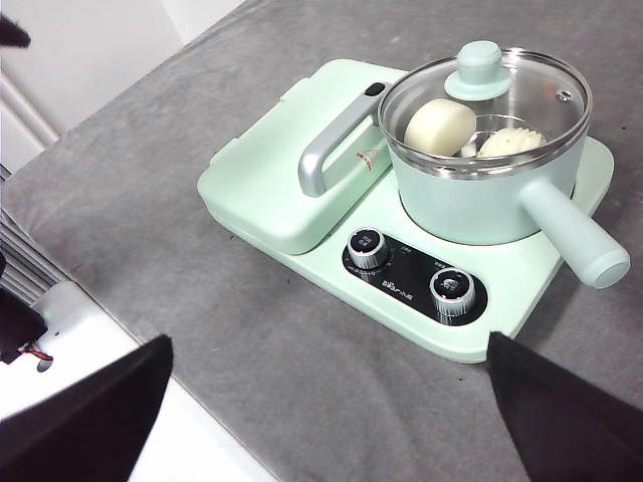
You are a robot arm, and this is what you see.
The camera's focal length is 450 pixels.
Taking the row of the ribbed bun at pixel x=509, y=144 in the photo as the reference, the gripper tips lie below it.
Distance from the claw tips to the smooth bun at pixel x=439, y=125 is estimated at 31.4 cm.
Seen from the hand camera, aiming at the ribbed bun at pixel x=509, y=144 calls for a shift up.
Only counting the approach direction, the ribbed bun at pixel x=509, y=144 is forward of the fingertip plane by 25.8 cm.
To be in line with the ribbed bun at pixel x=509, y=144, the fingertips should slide 14.2 cm to the right.
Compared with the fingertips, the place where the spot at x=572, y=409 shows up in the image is lower.
